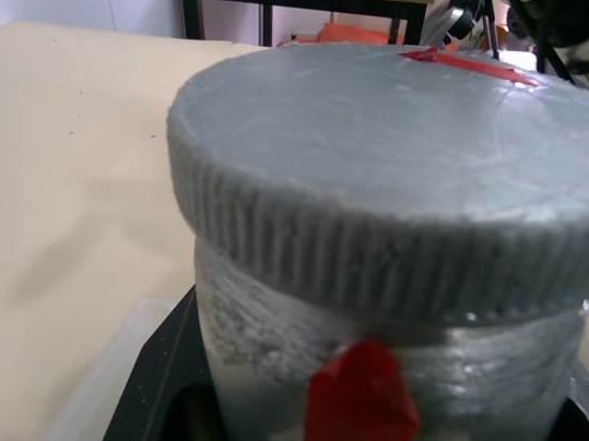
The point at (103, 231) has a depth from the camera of 29 centimetres.
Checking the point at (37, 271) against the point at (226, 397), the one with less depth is the point at (226, 397).
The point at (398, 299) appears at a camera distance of 5 centimetres.
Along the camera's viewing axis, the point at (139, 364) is 7 centimetres out.
